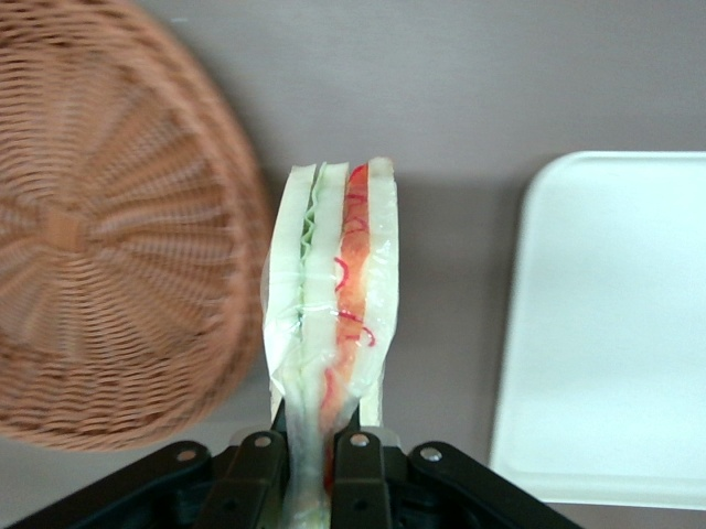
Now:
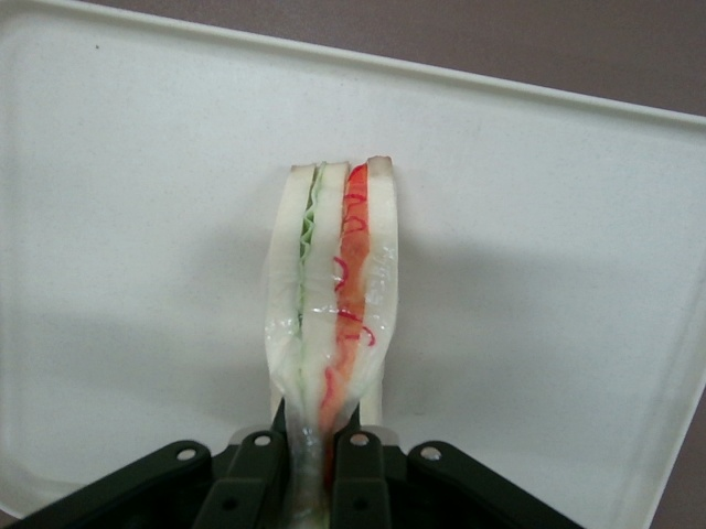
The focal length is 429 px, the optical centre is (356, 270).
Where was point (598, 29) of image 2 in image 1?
out of view
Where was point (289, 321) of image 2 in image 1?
moved
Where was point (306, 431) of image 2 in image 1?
moved
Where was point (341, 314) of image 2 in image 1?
moved
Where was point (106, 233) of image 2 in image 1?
[599, 300]
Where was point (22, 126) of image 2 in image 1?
[550, 235]
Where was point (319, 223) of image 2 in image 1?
moved
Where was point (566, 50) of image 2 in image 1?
out of view
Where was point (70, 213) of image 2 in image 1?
[574, 290]
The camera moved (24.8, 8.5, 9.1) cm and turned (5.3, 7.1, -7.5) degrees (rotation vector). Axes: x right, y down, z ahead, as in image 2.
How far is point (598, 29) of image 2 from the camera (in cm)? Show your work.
Same point in image 1: out of view, so can't triangulate
Depth ≈ 19.6 cm
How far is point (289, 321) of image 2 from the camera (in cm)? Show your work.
Same point in image 1: it moved, so can't triangulate
Depth ≈ 15.0 cm
